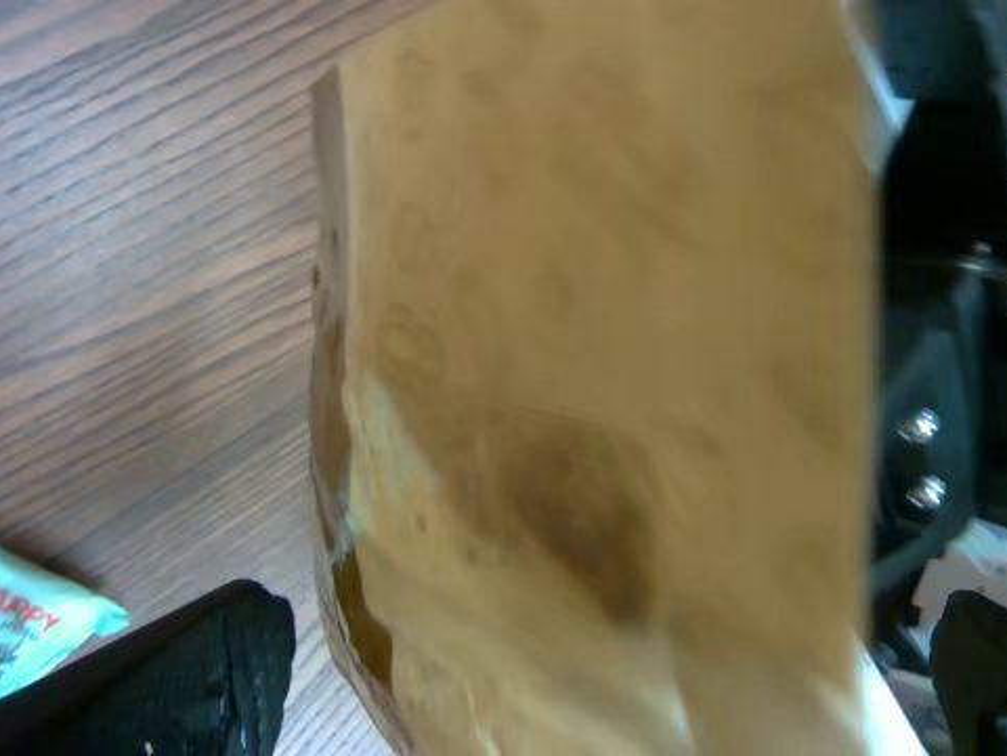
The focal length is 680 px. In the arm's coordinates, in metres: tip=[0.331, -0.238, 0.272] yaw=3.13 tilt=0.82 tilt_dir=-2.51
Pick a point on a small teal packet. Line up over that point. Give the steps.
Small teal packet: at (17, 616)
Spot straight below the gripper: (202, 449)
Offset right in the image ~ -0.063 m
Offset up in the image ~ -0.055 m
Image right, in the arm's axes = (cos(yaw), sin(yaw)) = (cos(3.13), sin(3.13)) = (-1.000, 0.012)
Image up, in the arm's axes = (-sin(yaw), cos(yaw)) = (-0.012, -1.000)
Move = offset right * image right + offset up * image up = -0.063 * (-1.000, 0.012) + (-0.055) * (-0.012, -1.000) = (0.064, 0.054) m
New position = tip + move = (0.331, -0.238) + (0.064, 0.054) = (0.395, -0.184) m
Length of the move = sqrt(0.064**2 + 0.054**2) = 0.084 m
Lined up before the move (within 0.02 m)? 0.084 >= 0.02, so no
